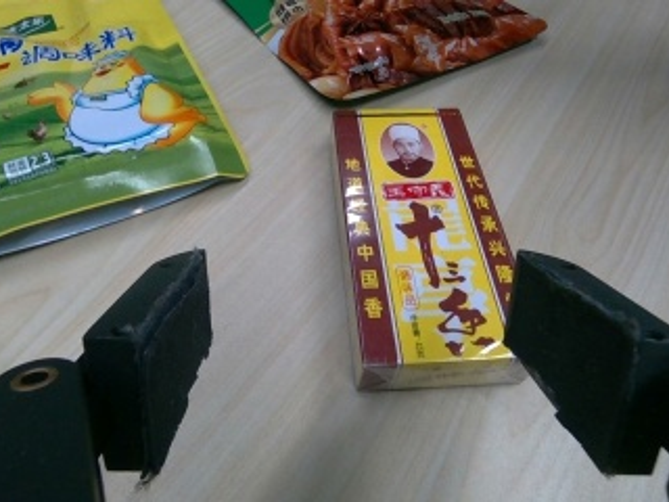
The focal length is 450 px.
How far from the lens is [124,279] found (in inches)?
6.82

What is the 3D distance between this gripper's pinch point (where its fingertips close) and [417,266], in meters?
0.05

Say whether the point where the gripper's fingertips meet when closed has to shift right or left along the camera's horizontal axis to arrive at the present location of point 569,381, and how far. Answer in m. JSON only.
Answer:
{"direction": "right", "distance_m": 0.034}

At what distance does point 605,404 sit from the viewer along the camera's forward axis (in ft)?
0.23

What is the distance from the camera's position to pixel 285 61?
0.26m

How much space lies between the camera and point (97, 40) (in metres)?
0.24

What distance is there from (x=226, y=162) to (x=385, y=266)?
91 mm

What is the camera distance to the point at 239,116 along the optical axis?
0.23m

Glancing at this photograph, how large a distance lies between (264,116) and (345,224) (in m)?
0.10

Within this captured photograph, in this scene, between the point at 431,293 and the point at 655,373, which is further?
the point at 431,293

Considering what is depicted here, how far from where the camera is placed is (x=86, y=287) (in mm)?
170

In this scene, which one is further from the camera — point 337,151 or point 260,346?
point 337,151

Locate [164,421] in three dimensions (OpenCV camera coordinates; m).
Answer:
(-0.027, 0.027, 0.071)

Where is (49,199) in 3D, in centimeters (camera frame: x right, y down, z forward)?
(-11.1, -2.0, 17.1)

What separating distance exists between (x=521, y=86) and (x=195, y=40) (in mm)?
193

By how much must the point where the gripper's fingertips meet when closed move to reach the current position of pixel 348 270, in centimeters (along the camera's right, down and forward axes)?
(-0.2, 0.0, 4.6)

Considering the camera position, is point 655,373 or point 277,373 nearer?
point 655,373

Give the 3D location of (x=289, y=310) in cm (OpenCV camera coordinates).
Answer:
(-1.7, 2.2, 17.1)

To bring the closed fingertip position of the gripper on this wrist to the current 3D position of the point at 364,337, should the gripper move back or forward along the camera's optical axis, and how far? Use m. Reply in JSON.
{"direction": "forward", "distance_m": 0.028}

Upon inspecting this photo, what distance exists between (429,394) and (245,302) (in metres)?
0.07

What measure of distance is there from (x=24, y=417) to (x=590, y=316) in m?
0.08

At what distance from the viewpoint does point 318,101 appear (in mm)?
242

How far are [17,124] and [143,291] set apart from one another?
0.16m

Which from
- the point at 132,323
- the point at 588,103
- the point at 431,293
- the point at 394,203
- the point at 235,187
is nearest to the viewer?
the point at 132,323

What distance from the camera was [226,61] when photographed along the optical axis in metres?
0.26

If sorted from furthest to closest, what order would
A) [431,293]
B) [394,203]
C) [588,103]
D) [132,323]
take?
[588,103], [394,203], [431,293], [132,323]

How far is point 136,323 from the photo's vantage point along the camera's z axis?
6.6cm
